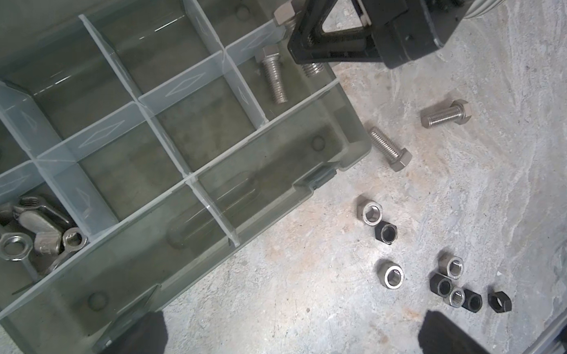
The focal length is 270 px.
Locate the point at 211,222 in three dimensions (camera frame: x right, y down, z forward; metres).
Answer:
(-0.068, 0.040, 0.264)

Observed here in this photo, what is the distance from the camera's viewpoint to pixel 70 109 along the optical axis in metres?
0.24

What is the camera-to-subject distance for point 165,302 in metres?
0.22

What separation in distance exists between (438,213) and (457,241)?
4.3cm

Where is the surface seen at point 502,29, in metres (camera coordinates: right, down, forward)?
(0.286, -0.179, 0.339)

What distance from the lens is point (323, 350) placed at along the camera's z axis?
11.39 inches

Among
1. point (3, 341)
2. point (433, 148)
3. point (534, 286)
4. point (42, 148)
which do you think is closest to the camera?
point (42, 148)

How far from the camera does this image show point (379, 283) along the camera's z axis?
0.30 m

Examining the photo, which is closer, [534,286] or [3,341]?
[3,341]

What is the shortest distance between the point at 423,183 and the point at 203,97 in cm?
25.7

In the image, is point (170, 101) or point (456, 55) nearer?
point (170, 101)

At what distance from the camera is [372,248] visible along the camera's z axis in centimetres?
30.1

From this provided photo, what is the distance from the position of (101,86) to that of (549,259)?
1.826 feet

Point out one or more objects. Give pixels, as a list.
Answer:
- silver screw (285, 15)

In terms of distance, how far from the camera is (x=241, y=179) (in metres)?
0.27

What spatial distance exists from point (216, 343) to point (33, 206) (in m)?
0.19

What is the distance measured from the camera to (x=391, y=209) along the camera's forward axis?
305 millimetres

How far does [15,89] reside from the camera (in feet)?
0.69
